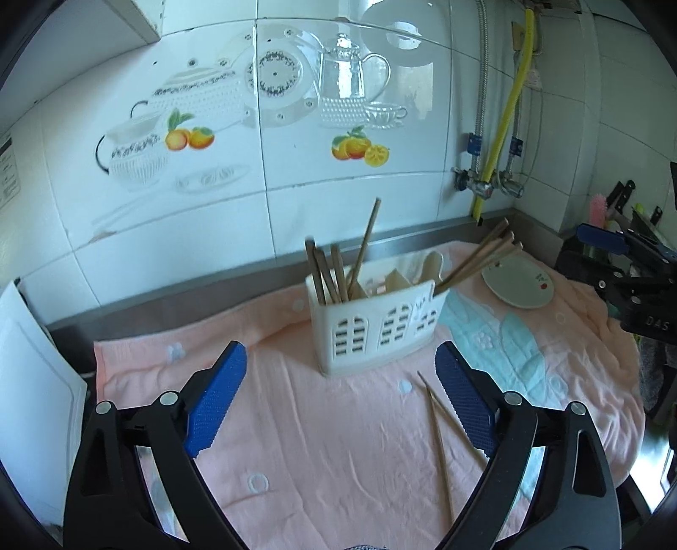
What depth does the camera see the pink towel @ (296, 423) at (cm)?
29.2
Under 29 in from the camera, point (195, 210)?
yes
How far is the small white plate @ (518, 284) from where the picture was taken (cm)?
49.7
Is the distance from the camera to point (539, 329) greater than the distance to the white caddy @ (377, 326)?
yes
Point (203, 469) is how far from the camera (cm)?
21.9
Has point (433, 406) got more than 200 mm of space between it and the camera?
yes
